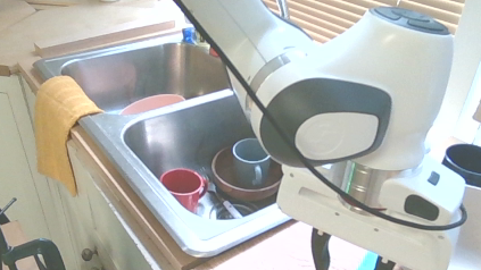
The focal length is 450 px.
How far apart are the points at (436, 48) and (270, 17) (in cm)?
15.5
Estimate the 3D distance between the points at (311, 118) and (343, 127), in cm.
3.0
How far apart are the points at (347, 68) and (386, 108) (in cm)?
4.5
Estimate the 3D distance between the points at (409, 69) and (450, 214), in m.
0.142
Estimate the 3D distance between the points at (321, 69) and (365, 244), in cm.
22.9
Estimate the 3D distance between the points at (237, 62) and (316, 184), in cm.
16.2
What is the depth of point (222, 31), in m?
0.426
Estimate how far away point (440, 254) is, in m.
0.440
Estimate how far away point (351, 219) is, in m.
0.489
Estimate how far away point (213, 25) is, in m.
0.420
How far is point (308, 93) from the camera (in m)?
0.346
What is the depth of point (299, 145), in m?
0.365
